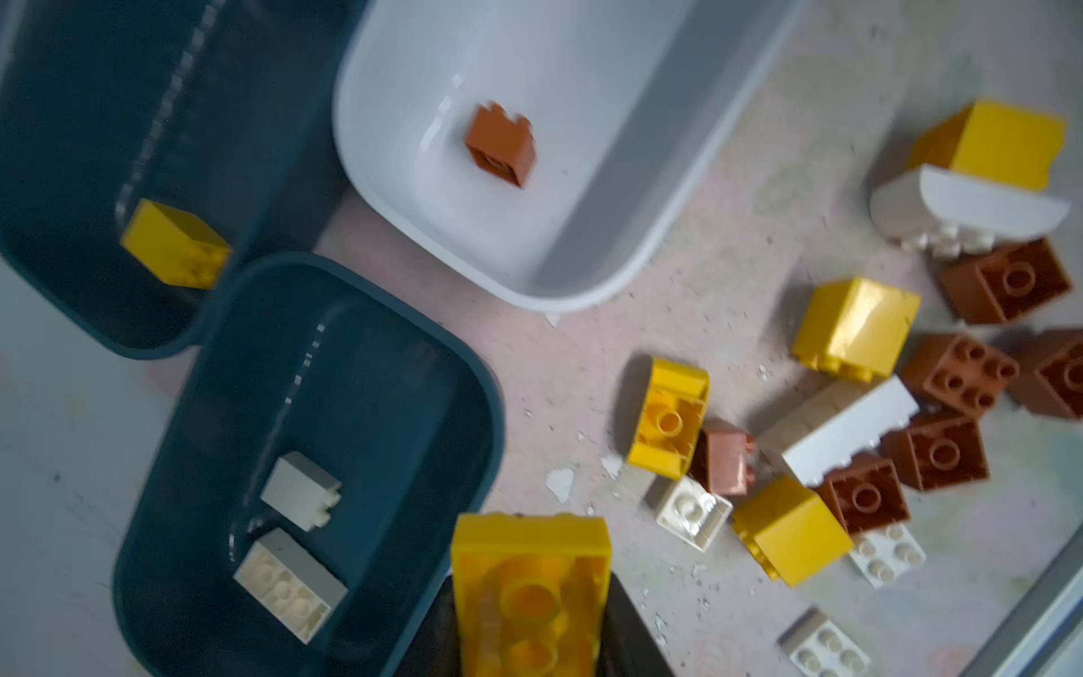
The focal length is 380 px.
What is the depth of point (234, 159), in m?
0.251
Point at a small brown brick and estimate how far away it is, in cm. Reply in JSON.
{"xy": [960, 372], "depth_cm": 18.8}
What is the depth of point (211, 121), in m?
0.251
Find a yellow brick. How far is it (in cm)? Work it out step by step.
Pixel: (528, 565)
Endpoints: (454, 595), (607, 595)
Size in pixels = 607 − 454 = 153 px
Actual size ≈ 2.8 cm
Distance = focal length × actual size ÷ size in pixels = 380 × 2.8 ÷ 153 = 7.0 cm
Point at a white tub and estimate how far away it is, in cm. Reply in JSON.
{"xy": [629, 78], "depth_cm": 21.6}
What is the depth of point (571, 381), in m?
0.235
